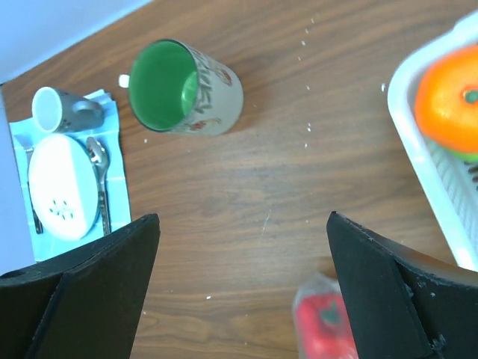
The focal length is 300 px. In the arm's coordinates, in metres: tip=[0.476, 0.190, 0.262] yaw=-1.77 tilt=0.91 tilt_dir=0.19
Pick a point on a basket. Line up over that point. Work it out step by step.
Basket: at (449, 179)
Where the gripper would land: (329, 189)
Error right in the picture ≈ 0.114 m
Error up in the picture ≈ 0.017 m
Picture right, in the arm's axes = (cos(yaw), sin(yaw)) = (cos(-1.77), sin(-1.77)) = (-0.198, -0.980)
Picture up, in the arm's axes = (-sin(yaw), cos(yaw)) = (0.980, -0.198)
Move = error right × picture right + error up × picture up = 0.114 × (-0.198, -0.980) + 0.017 × (0.980, -0.198) = (-0.006, -0.115) m
Target = tip + move = (0.476, 0.190) + (-0.006, -0.115) = (0.470, 0.075) m
Distance to move = √((-0.006)² + (-0.115)²) = 0.115 m
Already lined up (within 0.02 m)? 0.115 ≥ 0.02, so no
